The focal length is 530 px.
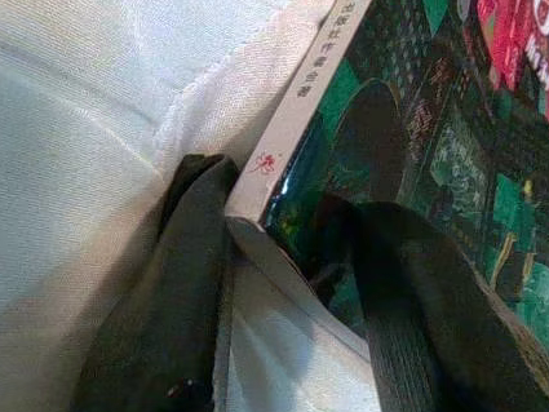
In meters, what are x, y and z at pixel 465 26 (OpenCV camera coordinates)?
(0.050, -0.047, 0.136)

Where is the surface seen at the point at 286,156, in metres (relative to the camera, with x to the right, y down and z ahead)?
(0.002, -0.008, 0.089)

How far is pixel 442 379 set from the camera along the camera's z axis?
0.06 m

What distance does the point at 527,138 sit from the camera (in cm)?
16.4

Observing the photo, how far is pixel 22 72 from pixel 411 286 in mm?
60

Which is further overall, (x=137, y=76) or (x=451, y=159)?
(x=451, y=159)

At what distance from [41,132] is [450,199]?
0.314 feet

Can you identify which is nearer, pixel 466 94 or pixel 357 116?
pixel 357 116

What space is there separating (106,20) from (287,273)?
2.03 inches

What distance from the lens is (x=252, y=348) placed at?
0.345 feet

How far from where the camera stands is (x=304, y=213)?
9.1cm

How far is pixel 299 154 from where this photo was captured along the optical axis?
90 millimetres

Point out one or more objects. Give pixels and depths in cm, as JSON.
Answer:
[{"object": "book", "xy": [451, 106], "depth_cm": 13.1}]

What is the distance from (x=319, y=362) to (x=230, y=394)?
0.073 feet

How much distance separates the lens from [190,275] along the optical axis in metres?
0.07

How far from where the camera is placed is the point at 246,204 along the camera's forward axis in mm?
86

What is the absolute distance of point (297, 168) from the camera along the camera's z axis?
9.0cm

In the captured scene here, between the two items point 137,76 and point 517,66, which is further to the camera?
point 517,66
